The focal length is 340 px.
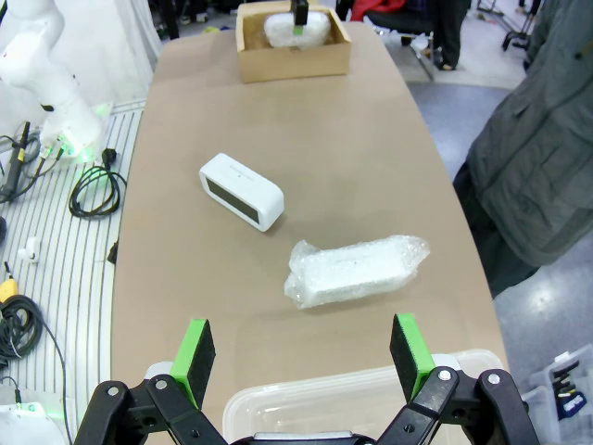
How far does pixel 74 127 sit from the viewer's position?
0.73 meters

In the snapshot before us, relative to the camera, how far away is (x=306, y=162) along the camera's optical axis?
0.60m

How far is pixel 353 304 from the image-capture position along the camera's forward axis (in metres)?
0.48

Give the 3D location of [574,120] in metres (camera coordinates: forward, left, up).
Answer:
(0.405, -0.462, 0.181)

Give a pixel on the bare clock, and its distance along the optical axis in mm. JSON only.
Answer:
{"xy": [241, 191], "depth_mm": 482}

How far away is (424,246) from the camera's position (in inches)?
16.99

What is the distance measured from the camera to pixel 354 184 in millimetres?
574

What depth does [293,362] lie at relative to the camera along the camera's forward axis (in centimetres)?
43.8

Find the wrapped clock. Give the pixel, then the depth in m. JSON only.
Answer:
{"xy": [357, 271], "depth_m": 0.418}

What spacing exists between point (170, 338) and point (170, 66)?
665 mm

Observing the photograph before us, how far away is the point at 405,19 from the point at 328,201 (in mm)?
1839

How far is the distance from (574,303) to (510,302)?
1.585ft

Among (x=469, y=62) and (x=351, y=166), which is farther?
(x=469, y=62)

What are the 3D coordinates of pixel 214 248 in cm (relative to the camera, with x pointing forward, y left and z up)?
(51.9, 12.9, -3.0)

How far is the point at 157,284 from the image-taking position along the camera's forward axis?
0.49 metres

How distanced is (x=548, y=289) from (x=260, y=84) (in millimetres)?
1730

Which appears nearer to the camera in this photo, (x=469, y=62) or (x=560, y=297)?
(x=560, y=297)

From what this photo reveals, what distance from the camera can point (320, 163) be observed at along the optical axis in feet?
1.95

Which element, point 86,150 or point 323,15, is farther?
point 86,150
